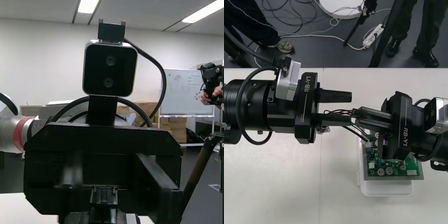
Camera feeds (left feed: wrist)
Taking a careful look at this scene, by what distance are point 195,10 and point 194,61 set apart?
1.643 metres

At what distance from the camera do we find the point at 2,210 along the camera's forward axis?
0.885m

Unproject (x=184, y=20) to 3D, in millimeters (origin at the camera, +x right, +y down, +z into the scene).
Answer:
(1662, -2095, 5414)

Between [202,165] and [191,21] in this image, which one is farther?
[191,21]

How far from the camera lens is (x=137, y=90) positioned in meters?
5.621

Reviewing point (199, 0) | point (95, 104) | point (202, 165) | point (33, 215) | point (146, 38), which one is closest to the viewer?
point (95, 104)

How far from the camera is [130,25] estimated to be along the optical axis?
5677 mm

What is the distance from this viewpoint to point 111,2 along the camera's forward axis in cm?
449.9

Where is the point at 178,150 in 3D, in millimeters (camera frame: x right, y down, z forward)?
(49, 29, 178)

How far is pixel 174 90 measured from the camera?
498.6cm

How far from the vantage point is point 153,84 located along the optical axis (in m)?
5.713

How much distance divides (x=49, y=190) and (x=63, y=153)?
0.086ft

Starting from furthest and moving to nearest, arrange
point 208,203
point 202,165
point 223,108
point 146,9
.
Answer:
point 146,9, point 208,203, point 202,165, point 223,108

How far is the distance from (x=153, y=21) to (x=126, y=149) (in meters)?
5.788

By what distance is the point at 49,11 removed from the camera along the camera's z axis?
15.819 feet

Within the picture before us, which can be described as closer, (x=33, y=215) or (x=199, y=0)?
(x=33, y=215)

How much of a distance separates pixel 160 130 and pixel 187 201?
3.526 feet

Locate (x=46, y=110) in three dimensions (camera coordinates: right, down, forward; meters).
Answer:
(-0.104, -0.002, 0.376)

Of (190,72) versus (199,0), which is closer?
(199,0)

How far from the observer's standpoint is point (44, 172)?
6.40 inches

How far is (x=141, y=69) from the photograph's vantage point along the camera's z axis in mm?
5672

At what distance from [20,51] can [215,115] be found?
4501 mm

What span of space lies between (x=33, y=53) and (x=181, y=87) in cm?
331.1
